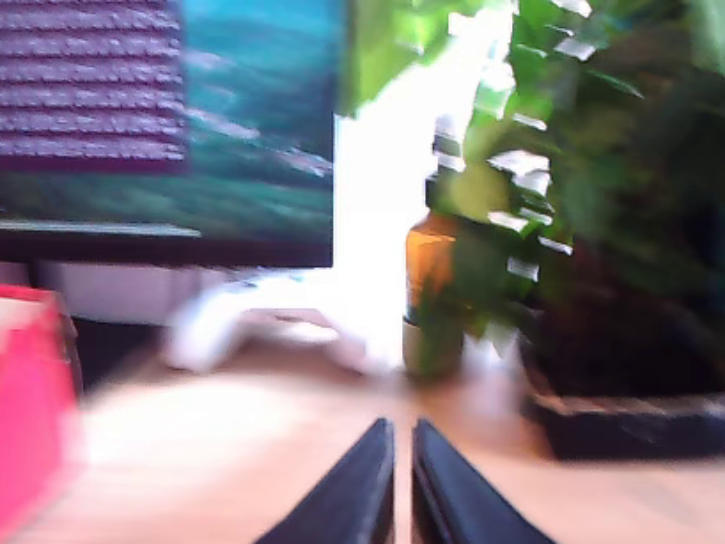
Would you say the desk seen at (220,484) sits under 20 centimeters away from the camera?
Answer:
No.
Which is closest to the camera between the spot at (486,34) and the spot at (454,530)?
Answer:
The spot at (454,530).
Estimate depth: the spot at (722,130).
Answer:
41.6 centimeters.
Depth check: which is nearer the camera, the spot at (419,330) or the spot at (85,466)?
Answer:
The spot at (85,466).
